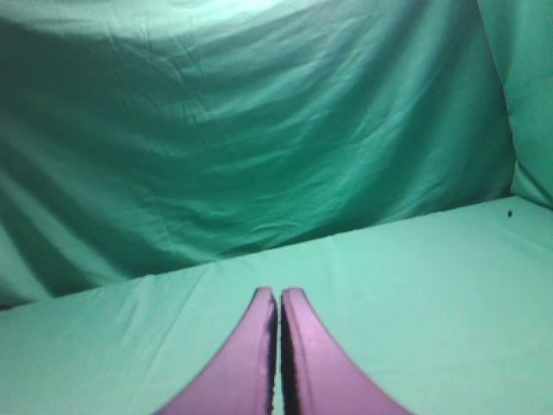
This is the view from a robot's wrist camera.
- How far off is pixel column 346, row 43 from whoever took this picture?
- 67.4 cm
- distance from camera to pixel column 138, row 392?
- 48.4 cm
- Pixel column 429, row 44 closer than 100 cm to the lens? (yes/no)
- yes
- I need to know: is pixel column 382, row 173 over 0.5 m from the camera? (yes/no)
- yes
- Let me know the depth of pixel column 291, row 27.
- 67.2 cm
